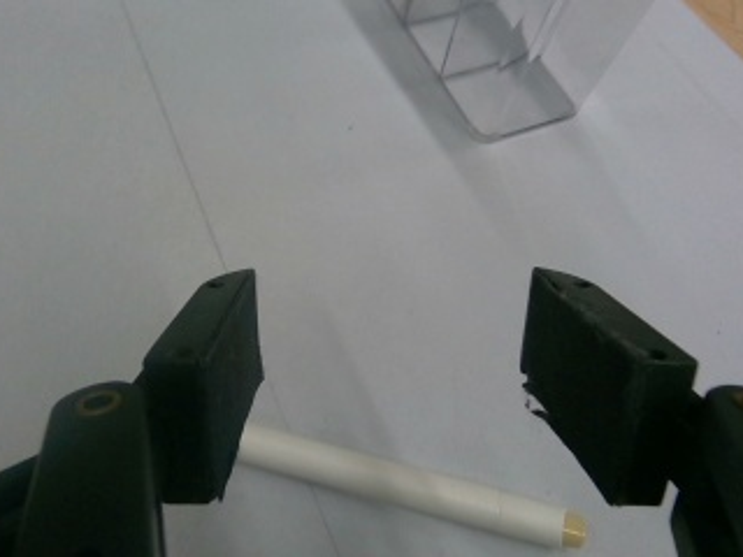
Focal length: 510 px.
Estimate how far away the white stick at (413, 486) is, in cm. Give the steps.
True size ≈ 1.2 cm
Opposite edges: (408, 506), (418, 470)
Apparent size = √((418 − 408)² + (506 − 470)²) = 37 px
Depth = focal length × true size ÷ apparent size = 510 × 1.2 ÷ 37 = 16.5 cm
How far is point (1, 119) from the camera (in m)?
0.23
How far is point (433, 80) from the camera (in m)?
0.25
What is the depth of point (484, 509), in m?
0.17
